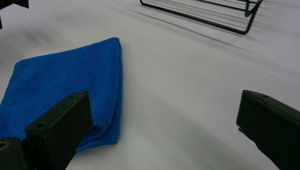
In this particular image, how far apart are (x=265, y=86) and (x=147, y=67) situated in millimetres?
130

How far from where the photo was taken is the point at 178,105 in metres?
0.16

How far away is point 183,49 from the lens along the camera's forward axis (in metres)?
0.21

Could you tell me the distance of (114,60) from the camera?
0.19m

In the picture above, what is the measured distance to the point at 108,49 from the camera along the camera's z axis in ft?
0.70

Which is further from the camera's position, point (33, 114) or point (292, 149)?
point (33, 114)

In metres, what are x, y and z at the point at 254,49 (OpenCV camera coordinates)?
(0.125, -0.042, 0.183)

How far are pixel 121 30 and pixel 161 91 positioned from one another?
14.6 cm

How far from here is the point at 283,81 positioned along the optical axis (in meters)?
0.15

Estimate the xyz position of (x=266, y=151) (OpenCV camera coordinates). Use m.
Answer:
(0.057, 0.032, 0.074)

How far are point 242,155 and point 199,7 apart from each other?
0.23 metres

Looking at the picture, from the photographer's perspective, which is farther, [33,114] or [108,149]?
[33,114]

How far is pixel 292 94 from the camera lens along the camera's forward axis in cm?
14.3

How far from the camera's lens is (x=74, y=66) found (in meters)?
0.21

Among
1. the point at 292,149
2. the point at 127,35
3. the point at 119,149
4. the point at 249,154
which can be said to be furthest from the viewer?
the point at 127,35

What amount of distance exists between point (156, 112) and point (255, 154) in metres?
0.09

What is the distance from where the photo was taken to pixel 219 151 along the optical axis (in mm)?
128
